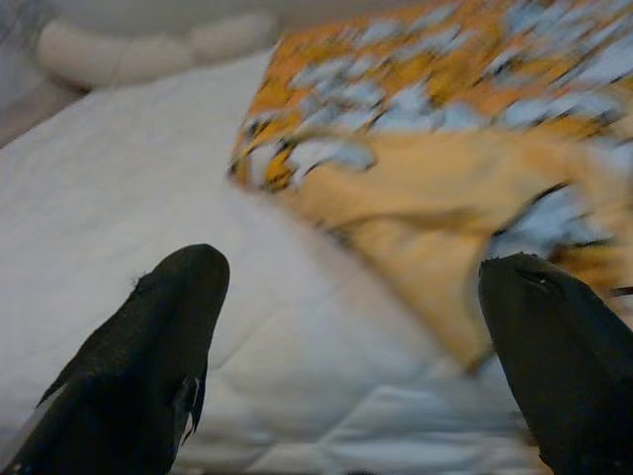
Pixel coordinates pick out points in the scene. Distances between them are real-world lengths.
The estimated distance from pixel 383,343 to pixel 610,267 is 185 millimeters.
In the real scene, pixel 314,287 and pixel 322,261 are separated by 34 millimeters, point to point.
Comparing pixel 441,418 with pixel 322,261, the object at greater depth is pixel 322,261.
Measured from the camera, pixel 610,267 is 307 millimeters away.
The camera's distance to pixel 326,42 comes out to 1115 millimeters.
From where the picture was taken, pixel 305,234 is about 463 millimeters away.
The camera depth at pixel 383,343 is 351 millimeters.
